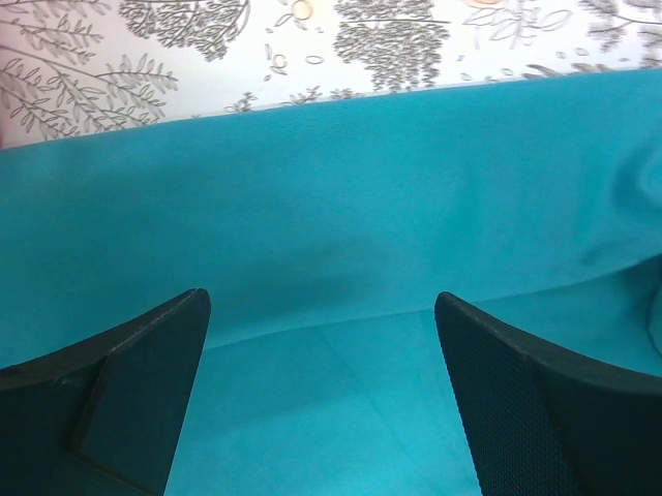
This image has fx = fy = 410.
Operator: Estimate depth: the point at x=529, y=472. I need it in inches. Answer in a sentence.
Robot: In camera coordinates, the point at x=529, y=472 has a depth of 3.2 in.
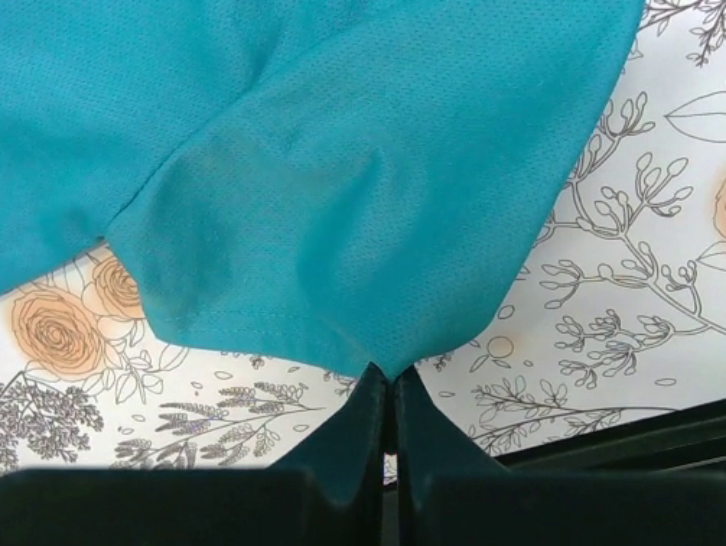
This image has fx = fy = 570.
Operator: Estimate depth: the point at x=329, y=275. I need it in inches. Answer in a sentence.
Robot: In camera coordinates, the point at x=329, y=275 has a depth of 6.7 in.
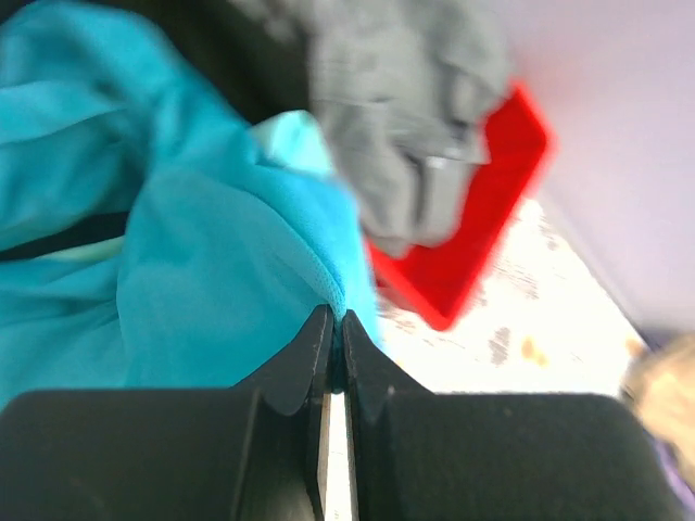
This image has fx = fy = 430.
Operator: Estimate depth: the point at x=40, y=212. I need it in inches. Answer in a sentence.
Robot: In camera coordinates, the point at x=40, y=212 has a depth of 10.0 in.
